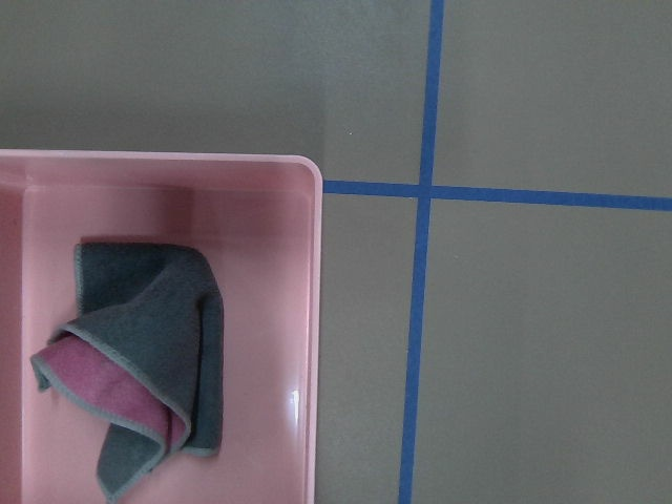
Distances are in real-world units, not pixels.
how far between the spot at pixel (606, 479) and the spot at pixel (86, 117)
19.8 inches
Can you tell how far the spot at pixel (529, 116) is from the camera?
14.9 inches
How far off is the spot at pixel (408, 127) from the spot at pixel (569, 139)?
5.0 inches
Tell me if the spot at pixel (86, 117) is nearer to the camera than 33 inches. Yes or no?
yes
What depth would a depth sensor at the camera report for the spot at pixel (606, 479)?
15.3 inches
